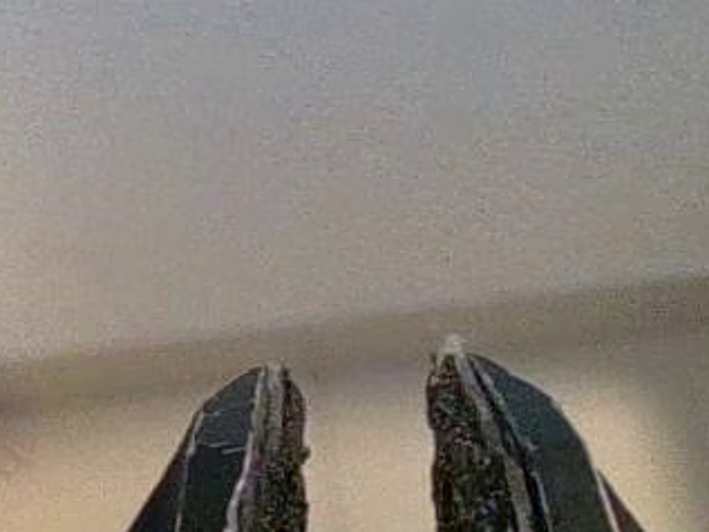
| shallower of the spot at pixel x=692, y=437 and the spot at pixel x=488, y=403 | the spot at pixel x=488, y=403 |
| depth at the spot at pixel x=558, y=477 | 7.9 centimetres |
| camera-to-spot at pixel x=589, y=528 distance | 7.4 centimetres |
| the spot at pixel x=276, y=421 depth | 9.1 centimetres |
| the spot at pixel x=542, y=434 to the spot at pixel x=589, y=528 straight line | 1.1 centimetres |
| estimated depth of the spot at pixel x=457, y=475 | 8.8 centimetres |
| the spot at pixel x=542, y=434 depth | 8.4 centimetres |
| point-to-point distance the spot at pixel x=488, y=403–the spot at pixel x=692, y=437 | 101.6 centimetres |
